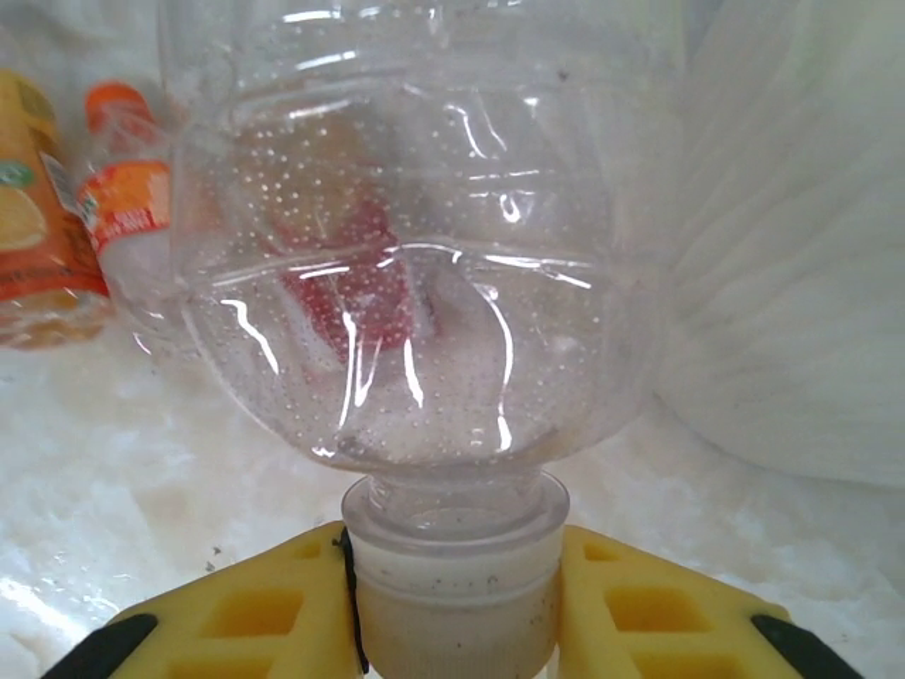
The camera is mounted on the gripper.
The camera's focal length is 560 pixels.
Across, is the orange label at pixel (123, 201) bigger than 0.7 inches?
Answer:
yep
